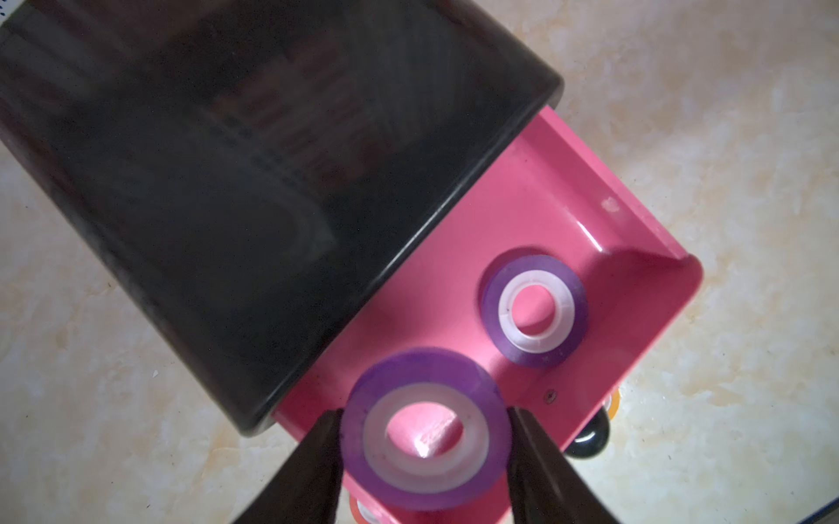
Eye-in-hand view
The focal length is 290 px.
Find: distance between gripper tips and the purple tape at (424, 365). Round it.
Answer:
1 inch
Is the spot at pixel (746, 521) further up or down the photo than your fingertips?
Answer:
down
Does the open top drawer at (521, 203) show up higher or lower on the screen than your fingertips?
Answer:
higher
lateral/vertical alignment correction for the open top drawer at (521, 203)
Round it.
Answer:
2 inches right, 2 inches up
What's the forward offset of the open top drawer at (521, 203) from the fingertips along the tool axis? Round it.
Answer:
3 inches
